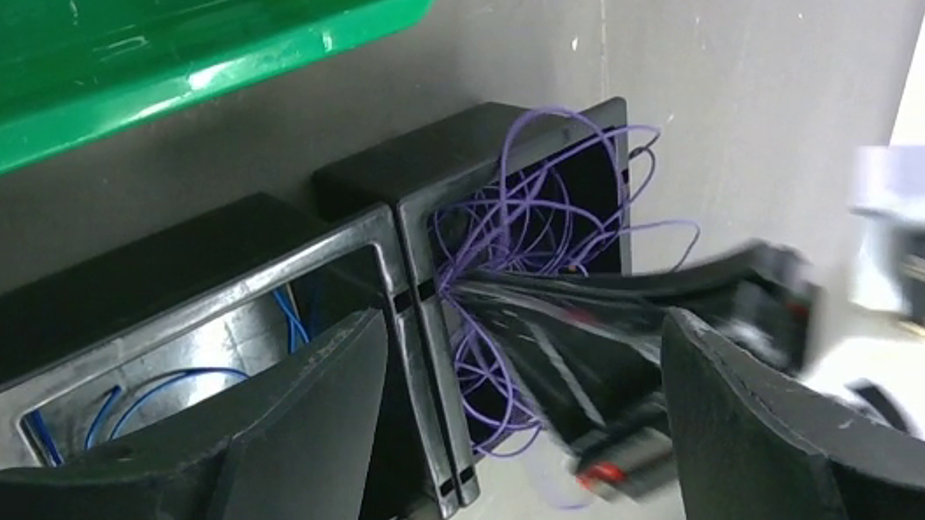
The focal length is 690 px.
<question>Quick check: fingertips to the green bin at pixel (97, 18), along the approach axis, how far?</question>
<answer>Depth-wise, along the approach, the green bin at pixel (97, 18) lies in front of the fingers by 107 millimetres.</answer>
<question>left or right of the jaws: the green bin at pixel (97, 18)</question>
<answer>Relative to my fingers, the green bin at pixel (97, 18) is on my left.</answer>
